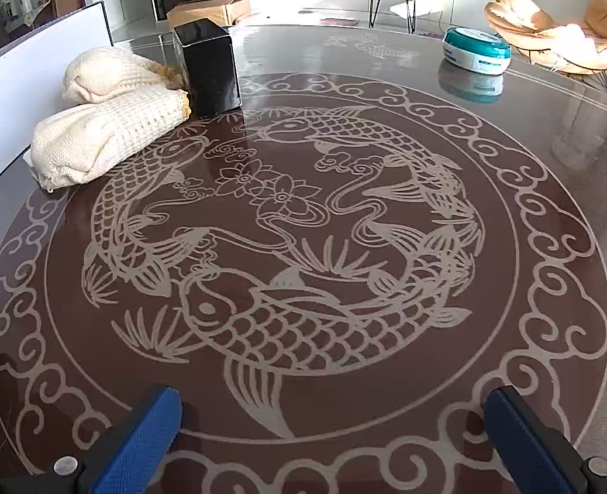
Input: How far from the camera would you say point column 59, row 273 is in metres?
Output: 0.150
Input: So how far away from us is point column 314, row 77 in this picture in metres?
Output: 0.273
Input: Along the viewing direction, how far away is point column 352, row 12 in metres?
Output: 2.249
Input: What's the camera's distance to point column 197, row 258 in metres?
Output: 0.148
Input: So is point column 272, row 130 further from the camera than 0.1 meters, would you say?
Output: Yes
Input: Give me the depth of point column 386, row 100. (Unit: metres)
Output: 0.240
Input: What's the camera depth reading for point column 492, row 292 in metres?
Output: 0.127
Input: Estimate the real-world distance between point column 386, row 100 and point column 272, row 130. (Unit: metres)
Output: 0.088
